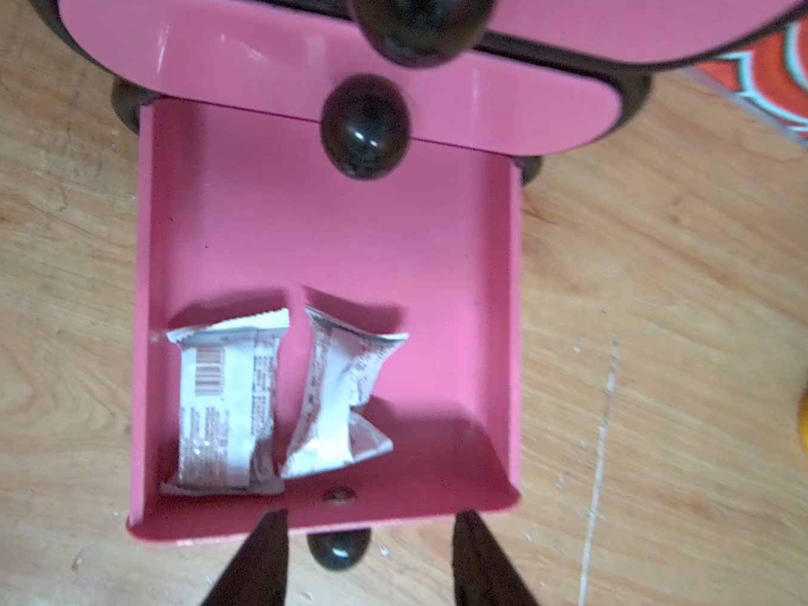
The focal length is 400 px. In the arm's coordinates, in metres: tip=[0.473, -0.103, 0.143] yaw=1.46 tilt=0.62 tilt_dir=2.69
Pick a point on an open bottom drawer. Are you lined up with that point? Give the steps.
Open bottom drawer: pixel (513, 326)
Spot straight below the gripper: (318, 444)
Offset right in the picture ~ 0.097 m
Offset up in the picture ~ 0.050 m
Picture right, in the arm's axes = (cos(yaw), sin(yaw)) = (cos(1.46), sin(1.46)) = (0.111, 0.994)
Picture up, in the arm's axes = (-sin(yaw), cos(yaw)) = (-0.994, 0.111)
Move = offset right * picture right + offset up * picture up = 0.097 * (0.111, 0.994) + 0.050 * (-0.994, 0.111) = (-0.039, 0.102) m
Goal = tip + move = (0.473, -0.103) + (-0.039, 0.102) = (0.434, -0.001) m
Length of the move = sqrt((-0.039)**2 + 0.102**2) = 0.109 m
Lined up (within 0.02 m)? 0.109 >= 0.02, so no
